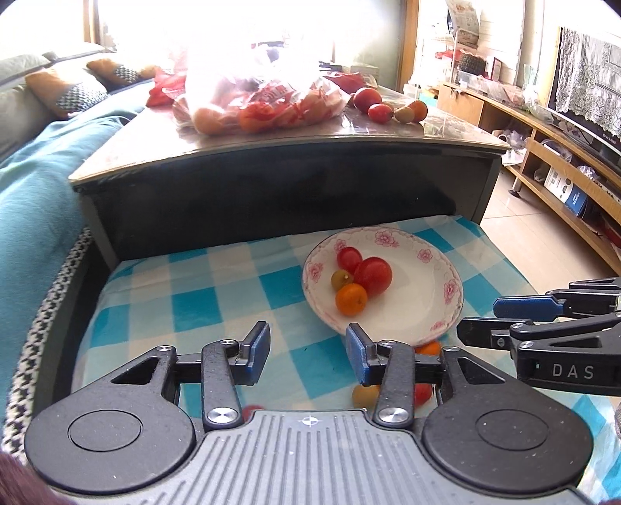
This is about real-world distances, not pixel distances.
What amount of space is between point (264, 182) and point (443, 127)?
0.943ft

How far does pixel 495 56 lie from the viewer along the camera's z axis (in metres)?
1.191

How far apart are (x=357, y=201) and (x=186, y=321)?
0.268 m

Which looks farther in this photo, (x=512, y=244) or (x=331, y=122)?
(x=512, y=244)

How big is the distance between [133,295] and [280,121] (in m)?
0.273

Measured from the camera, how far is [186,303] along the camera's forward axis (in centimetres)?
31.0

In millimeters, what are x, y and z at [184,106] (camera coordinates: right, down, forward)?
(-174, -217, 327)

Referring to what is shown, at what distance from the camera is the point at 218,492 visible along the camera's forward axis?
0.122ft

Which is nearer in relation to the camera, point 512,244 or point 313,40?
point 512,244

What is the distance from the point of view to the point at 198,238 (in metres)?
0.363

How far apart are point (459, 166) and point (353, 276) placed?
255 mm

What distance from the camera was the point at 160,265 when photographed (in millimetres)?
350

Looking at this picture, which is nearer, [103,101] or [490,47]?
[103,101]

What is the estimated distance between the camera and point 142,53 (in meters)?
1.188

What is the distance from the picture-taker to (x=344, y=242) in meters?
0.364

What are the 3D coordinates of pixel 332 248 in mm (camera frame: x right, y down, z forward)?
(26, -19, 355)

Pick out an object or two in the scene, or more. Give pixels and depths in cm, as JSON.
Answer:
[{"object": "large red tomato", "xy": [373, 270], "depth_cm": 30.1}, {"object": "small red tomato", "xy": [349, 259], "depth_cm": 33.2}, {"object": "white floral plate", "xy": [434, 306], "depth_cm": 30.4}, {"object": "blue checked cloth", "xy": [193, 310], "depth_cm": 30.4}, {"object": "small yellow-green fruit", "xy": [342, 278], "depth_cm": 31.1}]

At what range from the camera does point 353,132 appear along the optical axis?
31.9 centimetres
